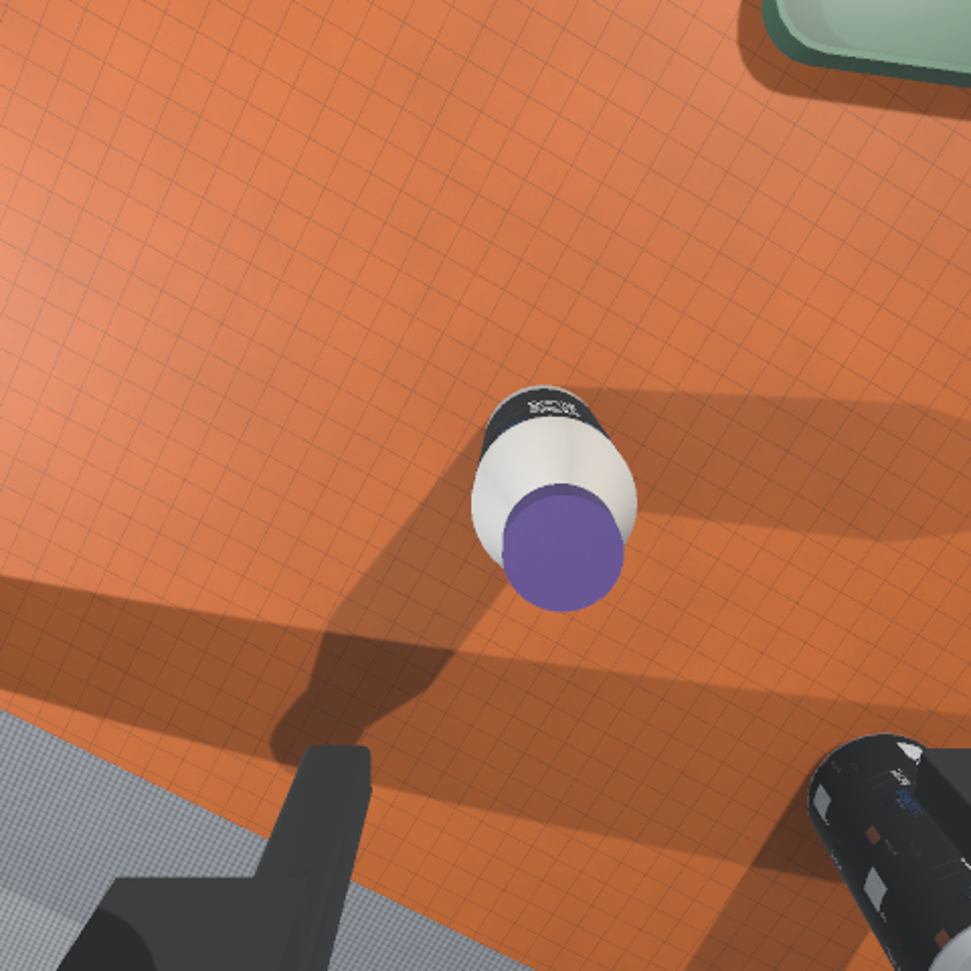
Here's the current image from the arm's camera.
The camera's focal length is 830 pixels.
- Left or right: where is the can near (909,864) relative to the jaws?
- The answer is right.
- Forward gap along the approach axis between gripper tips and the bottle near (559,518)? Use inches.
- Approximately 3.3 inches.
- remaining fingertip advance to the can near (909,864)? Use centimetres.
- Still 15.9 centimetres.
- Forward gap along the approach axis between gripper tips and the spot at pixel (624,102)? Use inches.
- Something like 9.7 inches.
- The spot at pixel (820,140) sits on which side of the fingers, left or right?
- My answer: right.
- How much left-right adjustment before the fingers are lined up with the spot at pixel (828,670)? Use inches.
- 5.1 inches right, roughly.
